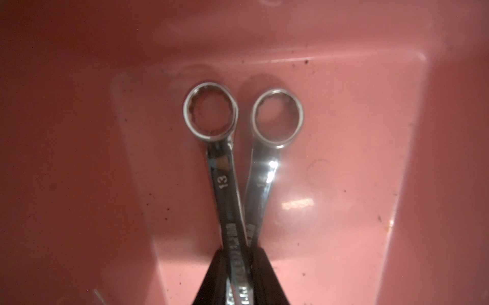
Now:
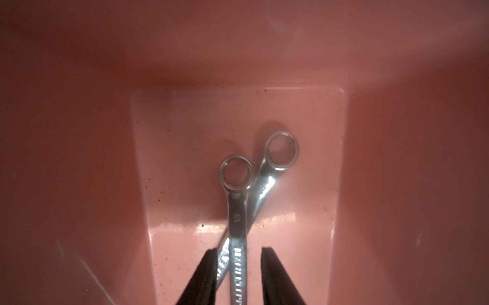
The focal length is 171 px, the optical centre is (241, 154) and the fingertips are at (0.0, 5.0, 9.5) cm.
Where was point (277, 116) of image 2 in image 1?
[319, 98]
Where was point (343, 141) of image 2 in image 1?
[413, 129]
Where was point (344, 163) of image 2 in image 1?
[410, 162]
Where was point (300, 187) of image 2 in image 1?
[347, 192]
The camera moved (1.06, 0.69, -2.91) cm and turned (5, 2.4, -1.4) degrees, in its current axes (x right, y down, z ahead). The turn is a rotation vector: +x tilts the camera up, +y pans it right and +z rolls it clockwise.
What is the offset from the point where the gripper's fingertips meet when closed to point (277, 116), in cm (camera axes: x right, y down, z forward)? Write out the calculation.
Match in image 1: (319, 98)
Lens distortion: small
Corrected for the turn = (319, 98) rotated by (-5, -2.4, 1.4) degrees = (310, 117)
Parallax in x = 310 − 277 = 33 px
Pixels from centre = 310 − 241 = 69 px
Depth = (focal length × move right − pixels from centre × move ahead) ÷ parallax = (171 × 1.06 − 69 × (-2.91)) ÷ 33 = (181.26 − (-200.79)) ÷ 33 = 382.05 ÷ 33 = 11.6 cm
Right of the camera ≈ 2.4 cm
Down from the camera ≈ -2.4 cm
From the fingertips = (right, down, depth) − fingertips = (2.4, -2.4, 11.6) − (0.0, 5.0, 9.5) = (2.4, -7.4, 2.1) cm
Would the fingertips close on that exact spot? no
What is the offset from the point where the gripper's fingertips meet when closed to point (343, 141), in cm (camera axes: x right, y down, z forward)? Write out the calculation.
Match in image 1: (413, 129)
Lens distortion: small
Corrected for the turn = (413, 129) rotated by (-5, -2.4, 1.4) degrees = (398, 149)
Parallax in x = 398 − 343 = 55 px
Pixels from centre = 398 − 241 = 157 px
Depth = (focal length × move right − pixels from centre × move ahead) ÷ parallax = (171 × 1.06 − 157 × (-2.91)) ÷ 55 = (181.26 − (-456.87)) ÷ 55 = 638.13 ÷ 55 = 11.6 cm
Right of the camera = (x − centre x) × depth ÷ focal length = (343 − 241) × 11.6 ÷ 171 = 6.9 cm
Down from the camera = (y − centre y) × depth ÷ focal length = (141 − 154) × 11.6 ÷ 171 = -0.9 cm
From the fingertips = (right, down, depth) − fingertips = (6.9, -0.9, 11.6) − (0.0, 5.0, 9.5) = (6.9, -5.9, 2.1) cm
Would the fingertips close on that exact spot? no
